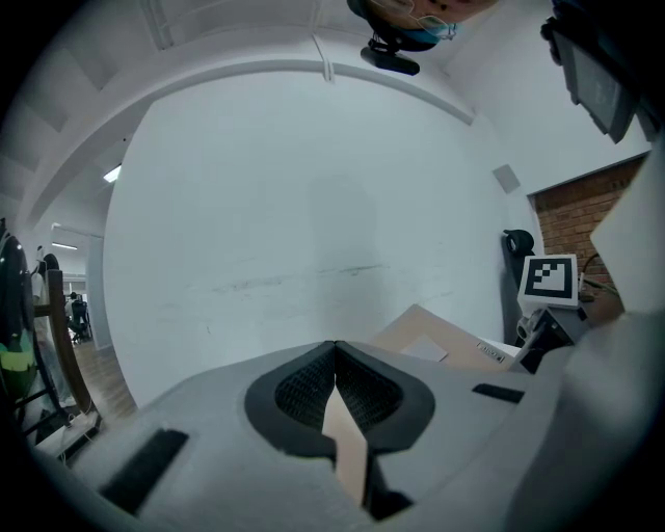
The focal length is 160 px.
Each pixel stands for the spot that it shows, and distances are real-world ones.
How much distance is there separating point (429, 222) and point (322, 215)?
1.399 feet

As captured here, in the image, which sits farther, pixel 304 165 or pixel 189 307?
pixel 304 165

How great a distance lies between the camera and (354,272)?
1.549 ft

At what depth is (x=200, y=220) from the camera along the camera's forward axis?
38.0cm

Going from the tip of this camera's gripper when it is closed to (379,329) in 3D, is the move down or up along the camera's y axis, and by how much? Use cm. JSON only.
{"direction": "down", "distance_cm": 15.8}

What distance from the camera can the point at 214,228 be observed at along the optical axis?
15.38 inches

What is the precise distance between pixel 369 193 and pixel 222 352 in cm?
68.8

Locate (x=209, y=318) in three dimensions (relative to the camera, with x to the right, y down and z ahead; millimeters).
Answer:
(-356, 154, 369)

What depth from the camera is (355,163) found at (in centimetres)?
50.6

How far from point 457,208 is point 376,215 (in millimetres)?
475

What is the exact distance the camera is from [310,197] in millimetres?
460

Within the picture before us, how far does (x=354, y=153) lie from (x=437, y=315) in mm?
699

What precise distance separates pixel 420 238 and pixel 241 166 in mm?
671

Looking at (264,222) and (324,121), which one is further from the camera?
(324,121)

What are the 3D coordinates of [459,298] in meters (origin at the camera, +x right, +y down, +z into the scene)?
(0.552, 0.148, 0.569)

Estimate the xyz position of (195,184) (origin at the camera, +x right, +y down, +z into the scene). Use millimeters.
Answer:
(-448, -263, 380)

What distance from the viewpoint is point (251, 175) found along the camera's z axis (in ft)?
1.393

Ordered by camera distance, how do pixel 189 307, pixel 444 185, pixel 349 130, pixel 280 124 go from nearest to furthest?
pixel 189 307 → pixel 280 124 → pixel 349 130 → pixel 444 185

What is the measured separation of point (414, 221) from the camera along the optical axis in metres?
0.539

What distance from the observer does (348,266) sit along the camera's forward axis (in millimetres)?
470

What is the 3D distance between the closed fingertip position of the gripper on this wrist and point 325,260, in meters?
0.353

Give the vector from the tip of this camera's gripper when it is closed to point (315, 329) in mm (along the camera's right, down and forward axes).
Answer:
(-60, 136, 324)

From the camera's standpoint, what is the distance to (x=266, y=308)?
0.410m

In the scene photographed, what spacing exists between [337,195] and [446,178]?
1.959ft

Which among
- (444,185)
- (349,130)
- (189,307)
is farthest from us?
(444,185)

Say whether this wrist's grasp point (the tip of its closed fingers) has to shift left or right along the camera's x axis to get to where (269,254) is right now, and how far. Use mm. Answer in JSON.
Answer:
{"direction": "left", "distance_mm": 187}
